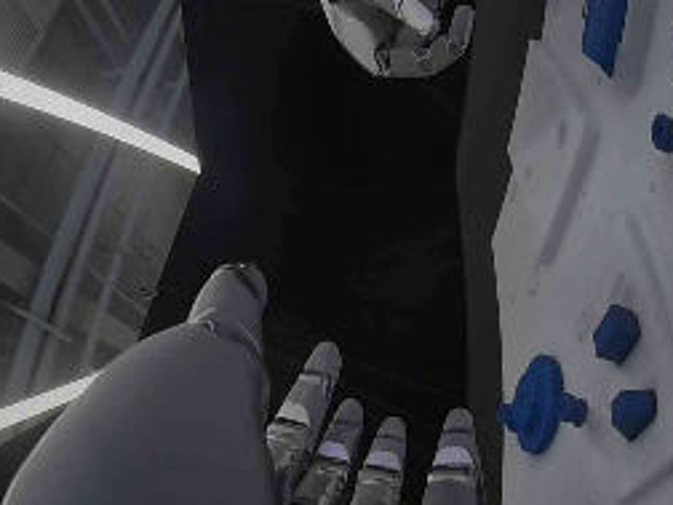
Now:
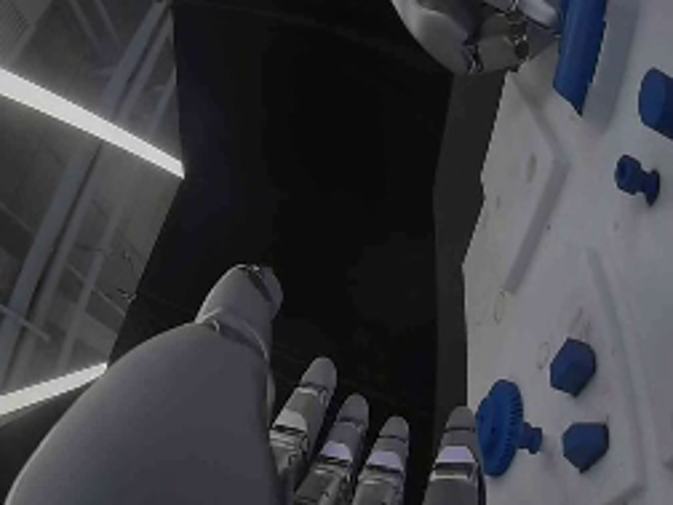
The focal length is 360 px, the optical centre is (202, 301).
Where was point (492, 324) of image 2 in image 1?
[527, 299]
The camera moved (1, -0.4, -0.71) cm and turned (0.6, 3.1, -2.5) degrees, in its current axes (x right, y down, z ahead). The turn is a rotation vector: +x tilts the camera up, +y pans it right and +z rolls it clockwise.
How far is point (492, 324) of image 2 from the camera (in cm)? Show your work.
Same point in image 1: (527, 299)
Lens distortion: too large to triangulate
Depth ≈ 27.1 cm
